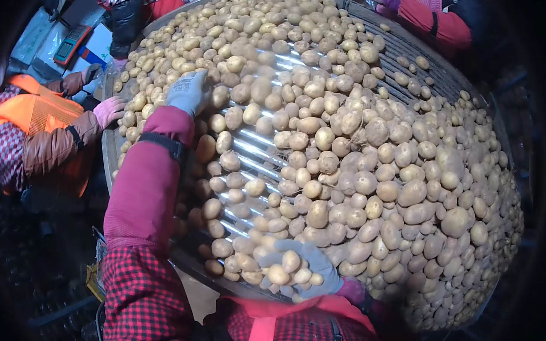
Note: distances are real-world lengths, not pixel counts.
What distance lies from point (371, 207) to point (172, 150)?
348mm

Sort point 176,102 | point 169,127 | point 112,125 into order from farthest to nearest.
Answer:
point 112,125 → point 176,102 → point 169,127

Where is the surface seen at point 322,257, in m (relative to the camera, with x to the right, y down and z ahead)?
(0.080, 0.138, 0.263)

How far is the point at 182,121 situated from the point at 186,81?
0.375 feet

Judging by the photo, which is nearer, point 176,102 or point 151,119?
point 151,119

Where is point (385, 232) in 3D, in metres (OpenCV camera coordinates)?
(0.188, 0.101, 0.253)

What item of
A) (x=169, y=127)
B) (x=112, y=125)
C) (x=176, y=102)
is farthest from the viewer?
(x=112, y=125)

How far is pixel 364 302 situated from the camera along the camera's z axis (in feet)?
0.784

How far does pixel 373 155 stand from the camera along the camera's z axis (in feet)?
0.982

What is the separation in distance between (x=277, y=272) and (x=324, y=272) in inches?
3.21

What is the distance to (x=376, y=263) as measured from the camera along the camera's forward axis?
27.9 cm

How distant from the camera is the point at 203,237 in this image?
0.396 meters

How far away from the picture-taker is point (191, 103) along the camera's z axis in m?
0.313

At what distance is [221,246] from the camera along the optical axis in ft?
1.172

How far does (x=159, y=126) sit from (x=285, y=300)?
0.467 meters

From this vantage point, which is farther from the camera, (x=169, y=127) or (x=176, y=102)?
(x=176, y=102)

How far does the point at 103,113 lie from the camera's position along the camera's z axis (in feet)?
1.186

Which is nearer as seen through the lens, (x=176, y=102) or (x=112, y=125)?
(x=176, y=102)

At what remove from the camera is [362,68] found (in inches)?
15.83

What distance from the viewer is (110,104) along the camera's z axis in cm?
36.8

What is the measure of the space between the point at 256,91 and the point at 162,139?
0.227m

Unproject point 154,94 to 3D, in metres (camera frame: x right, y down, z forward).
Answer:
(-0.337, -0.220, 0.417)

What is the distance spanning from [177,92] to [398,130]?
0.434 meters
